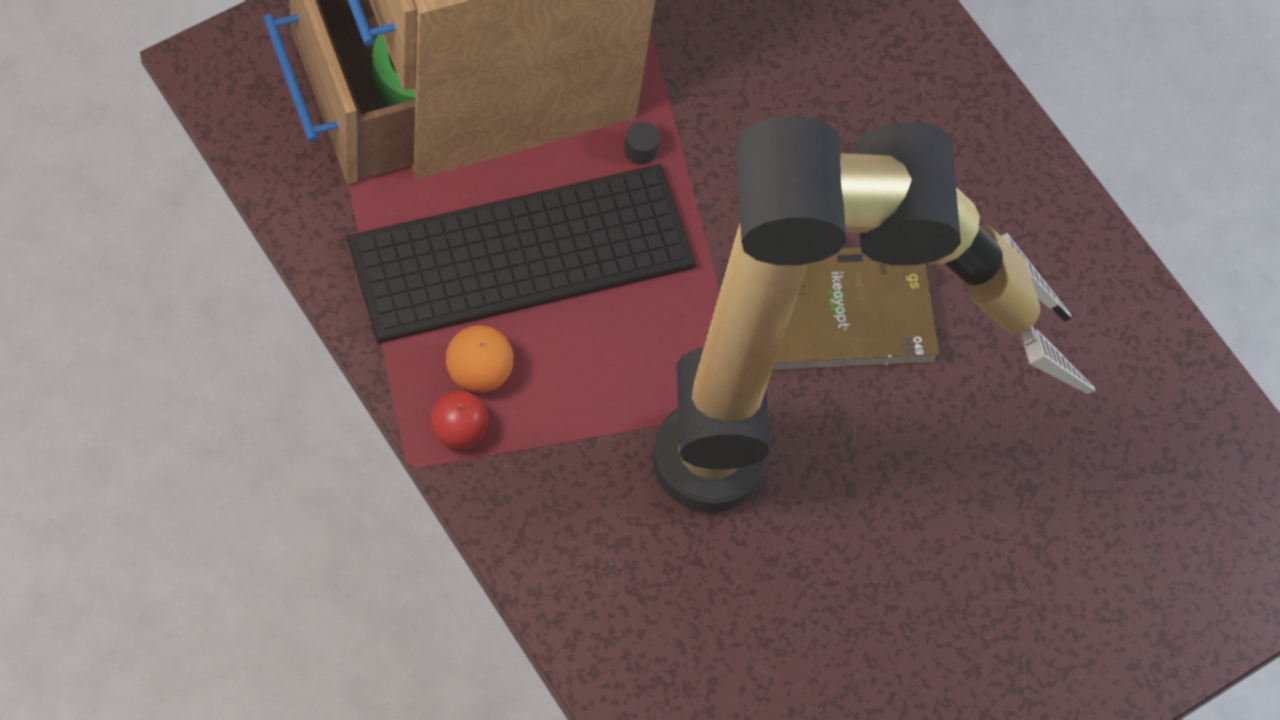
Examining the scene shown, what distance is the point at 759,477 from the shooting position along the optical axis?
2.95 m

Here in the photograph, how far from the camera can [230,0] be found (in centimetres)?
416.6

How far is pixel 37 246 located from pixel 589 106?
1.19 metres

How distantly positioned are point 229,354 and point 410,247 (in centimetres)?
94.2

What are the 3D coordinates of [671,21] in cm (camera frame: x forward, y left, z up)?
(321.6, -3.6, 38.7)

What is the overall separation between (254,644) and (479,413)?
3.088 feet

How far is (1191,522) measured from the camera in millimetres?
3004

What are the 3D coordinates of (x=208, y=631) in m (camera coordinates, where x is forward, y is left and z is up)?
(3.749, 0.575, -0.362)

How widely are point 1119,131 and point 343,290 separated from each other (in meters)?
1.58

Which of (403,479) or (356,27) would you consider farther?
(403,479)

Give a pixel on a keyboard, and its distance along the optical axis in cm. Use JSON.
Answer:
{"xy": [519, 253], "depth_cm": 305.3}

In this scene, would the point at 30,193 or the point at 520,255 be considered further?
the point at 30,193

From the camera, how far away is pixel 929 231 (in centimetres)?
250.0

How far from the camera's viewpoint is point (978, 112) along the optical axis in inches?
125.93

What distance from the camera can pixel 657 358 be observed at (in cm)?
303.3

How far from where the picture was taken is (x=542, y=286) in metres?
3.04

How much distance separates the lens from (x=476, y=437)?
9.636ft

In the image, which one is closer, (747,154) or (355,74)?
(747,154)
